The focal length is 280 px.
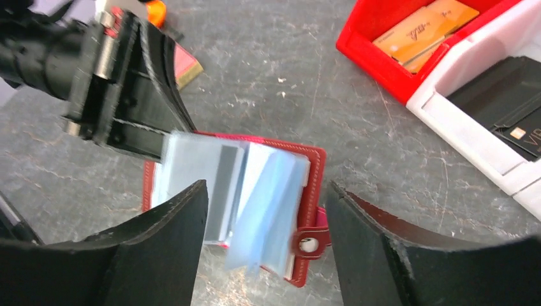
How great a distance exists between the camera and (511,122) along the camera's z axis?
10.54 inches

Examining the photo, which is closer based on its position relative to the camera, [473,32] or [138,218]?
[138,218]

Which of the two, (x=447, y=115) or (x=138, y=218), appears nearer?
(x=138, y=218)

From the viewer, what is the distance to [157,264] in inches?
2.96

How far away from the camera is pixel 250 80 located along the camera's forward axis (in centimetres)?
39.4

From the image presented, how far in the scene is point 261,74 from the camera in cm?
39.3

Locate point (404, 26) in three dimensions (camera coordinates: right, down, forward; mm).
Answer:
(174, -164, 352)

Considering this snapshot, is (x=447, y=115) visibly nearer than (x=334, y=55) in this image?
Yes

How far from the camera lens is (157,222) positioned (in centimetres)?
8.8

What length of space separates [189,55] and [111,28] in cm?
24.1

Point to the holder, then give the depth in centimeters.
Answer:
(312, 172), 20.2 centimeters

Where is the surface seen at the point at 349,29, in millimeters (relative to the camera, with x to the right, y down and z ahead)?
(95, -148, 324)

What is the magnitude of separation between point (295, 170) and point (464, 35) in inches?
8.03

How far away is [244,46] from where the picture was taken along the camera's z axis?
0.43m

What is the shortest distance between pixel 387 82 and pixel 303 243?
0.20 metres

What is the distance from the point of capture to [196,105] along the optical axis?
39.9 cm

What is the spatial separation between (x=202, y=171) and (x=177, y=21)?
40.9 centimetres

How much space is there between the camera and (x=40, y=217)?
0.38 metres
